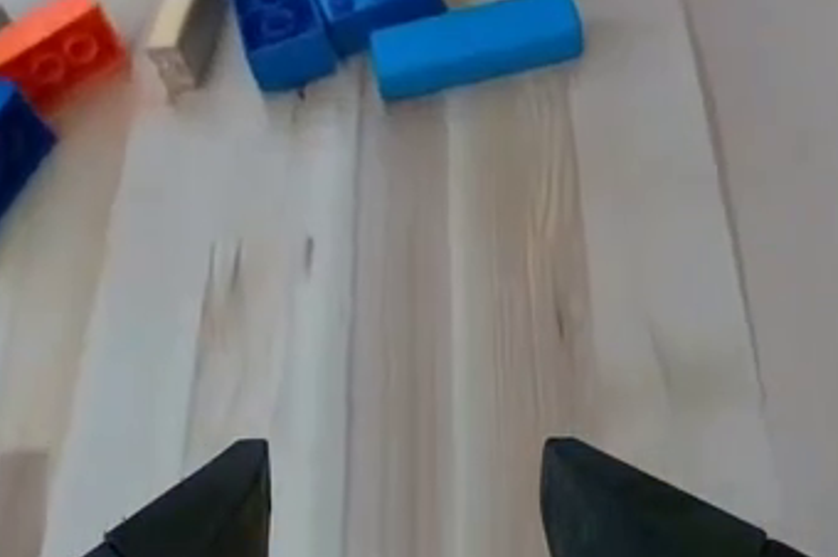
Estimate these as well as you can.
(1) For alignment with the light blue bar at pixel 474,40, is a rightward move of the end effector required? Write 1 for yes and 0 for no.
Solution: 1
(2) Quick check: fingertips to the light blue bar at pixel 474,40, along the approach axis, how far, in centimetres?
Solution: About 21.6 cm, forward only.
